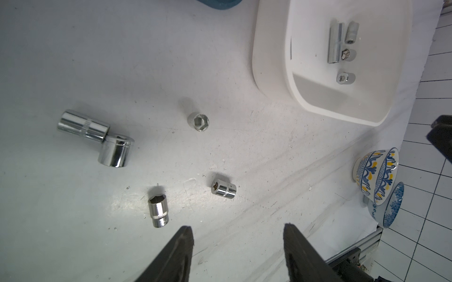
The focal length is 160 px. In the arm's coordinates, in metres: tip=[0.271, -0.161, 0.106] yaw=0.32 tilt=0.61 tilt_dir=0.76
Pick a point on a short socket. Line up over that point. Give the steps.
Short socket: pixel (157, 201)
Spot straight below the gripper: (187, 174)
Offset right in the image: about -0.031 m
Offset up in the image: about -0.013 m
Image right, in the arm's axes = (cos(yaw), sin(yaw)) = (cos(0.32), sin(0.32)) = (0.949, 0.315)
Image up, in the arm's axes = (-sin(yaw), cos(yaw)) = (-0.315, 0.949)
Move = offset right * image right + offset up * image up = -0.031 * (0.949, 0.315) + (-0.013) * (-0.315, 0.949) = (-0.025, -0.022) m
New position = tip + move = (0.271, -0.161) + (-0.025, -0.022) = (0.246, -0.183) m
Distance to move = sqrt((-0.025)^2 + (-0.022)^2) = 0.033 m
Lined up before the move (within 0.02 m)? 0.033 >= 0.02, so no
